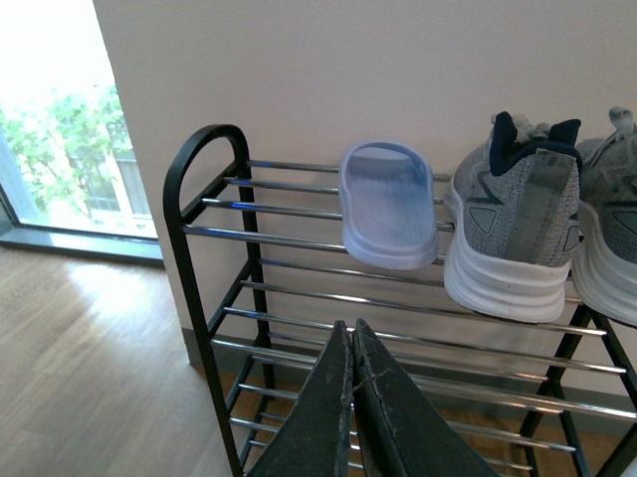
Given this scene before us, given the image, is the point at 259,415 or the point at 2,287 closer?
the point at 259,415

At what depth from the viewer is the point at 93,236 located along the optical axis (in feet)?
4.781

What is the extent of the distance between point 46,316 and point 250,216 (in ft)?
3.022

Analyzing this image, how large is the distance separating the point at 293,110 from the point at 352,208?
8.25 inches

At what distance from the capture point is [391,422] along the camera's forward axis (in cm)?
6.6

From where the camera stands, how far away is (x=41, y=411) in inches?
34.05

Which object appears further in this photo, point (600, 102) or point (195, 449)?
point (195, 449)

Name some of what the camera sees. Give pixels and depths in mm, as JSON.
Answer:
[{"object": "grey sneaker", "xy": [512, 223], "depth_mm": 238}]

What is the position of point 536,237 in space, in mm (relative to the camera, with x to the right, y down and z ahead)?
(129, -4, 233)

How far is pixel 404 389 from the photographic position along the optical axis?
7.3 centimetres

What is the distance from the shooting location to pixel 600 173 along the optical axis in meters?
0.320

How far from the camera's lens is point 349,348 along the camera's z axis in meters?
0.085

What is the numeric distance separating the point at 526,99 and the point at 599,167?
0.165 meters

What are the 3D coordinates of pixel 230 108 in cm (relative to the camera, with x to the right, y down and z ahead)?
(-11.9, -18.1, 53.0)

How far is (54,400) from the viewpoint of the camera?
2.907ft

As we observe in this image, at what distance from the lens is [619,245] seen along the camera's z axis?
258 mm

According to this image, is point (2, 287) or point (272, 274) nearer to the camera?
point (272, 274)

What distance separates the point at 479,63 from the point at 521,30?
4.9 centimetres
